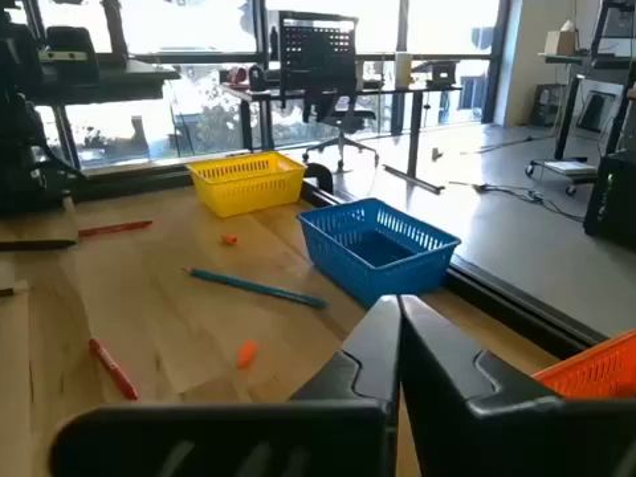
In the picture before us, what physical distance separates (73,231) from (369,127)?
3.83 meters

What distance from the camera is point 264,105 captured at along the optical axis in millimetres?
3633

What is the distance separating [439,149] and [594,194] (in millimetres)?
1819

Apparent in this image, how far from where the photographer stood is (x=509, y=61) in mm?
4827

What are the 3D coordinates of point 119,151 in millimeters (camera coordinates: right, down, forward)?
(-1511, -670, 3468)

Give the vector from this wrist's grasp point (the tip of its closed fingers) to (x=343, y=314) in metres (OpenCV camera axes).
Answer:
(0.004, 0.053, 0.297)

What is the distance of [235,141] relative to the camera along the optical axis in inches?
145.13

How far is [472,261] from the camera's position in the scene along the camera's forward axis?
2.19 meters

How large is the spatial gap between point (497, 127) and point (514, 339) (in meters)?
5.27

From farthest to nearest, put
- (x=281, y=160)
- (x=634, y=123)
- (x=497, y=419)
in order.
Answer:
(x=634, y=123)
(x=281, y=160)
(x=497, y=419)

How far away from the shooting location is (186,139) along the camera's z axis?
358.1 centimetres

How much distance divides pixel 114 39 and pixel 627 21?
306.8 centimetres

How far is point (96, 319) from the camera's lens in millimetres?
407

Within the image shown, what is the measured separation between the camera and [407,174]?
347.8 centimetres

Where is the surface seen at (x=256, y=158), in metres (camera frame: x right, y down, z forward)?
(-0.098, -0.131, 0.718)

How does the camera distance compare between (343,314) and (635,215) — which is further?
(635,215)

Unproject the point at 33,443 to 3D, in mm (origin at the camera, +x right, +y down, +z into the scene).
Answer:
(-179, 130, 289)

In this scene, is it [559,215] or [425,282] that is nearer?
[425,282]

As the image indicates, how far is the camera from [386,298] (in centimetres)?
10.3

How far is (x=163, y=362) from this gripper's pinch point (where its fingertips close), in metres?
0.29

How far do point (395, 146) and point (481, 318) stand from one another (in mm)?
3857

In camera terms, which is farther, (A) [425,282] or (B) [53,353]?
(A) [425,282]

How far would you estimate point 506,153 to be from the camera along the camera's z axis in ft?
13.57

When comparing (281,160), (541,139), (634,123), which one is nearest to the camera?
(281,160)

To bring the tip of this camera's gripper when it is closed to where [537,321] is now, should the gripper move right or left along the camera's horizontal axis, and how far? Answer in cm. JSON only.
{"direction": "right", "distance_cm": 17.5}

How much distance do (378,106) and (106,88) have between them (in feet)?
10.96

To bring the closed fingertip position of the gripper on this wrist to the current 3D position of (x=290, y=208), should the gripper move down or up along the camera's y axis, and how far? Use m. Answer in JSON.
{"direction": "up", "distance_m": 0.063}
